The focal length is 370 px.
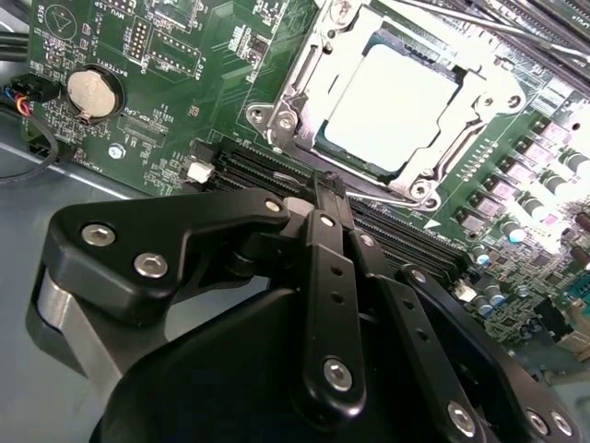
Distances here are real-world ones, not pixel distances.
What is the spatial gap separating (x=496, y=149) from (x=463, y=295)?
74 millimetres

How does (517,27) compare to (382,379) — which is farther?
(517,27)

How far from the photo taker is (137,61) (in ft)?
0.494

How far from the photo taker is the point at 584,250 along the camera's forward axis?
189mm

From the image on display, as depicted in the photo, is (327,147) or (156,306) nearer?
(156,306)

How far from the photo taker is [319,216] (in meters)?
0.119

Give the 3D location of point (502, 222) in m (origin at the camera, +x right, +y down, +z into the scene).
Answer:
(0.106, 0.002, 0.185)

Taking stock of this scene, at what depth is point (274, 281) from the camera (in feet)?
0.368

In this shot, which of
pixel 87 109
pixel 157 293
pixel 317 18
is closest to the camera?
pixel 157 293

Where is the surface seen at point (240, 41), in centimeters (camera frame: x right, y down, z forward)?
(-2.2, -7.1, 14.5)

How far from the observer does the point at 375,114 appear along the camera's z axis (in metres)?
0.150

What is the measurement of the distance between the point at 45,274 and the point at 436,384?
0.262 feet

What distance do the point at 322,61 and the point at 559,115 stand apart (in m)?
0.105

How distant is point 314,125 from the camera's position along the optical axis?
6.07 inches

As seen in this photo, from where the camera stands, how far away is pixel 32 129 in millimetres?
167

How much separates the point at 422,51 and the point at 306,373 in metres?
0.130

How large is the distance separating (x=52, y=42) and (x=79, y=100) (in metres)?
0.024

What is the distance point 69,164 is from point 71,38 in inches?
2.27

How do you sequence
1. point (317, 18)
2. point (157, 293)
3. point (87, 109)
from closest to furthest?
point (157, 293), point (317, 18), point (87, 109)

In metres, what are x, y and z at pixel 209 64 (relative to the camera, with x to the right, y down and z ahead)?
(-0.035, -0.064, 0.150)

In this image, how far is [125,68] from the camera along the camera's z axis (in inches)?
6.00

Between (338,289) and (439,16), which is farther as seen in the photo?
(439,16)

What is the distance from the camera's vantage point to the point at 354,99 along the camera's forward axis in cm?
14.8
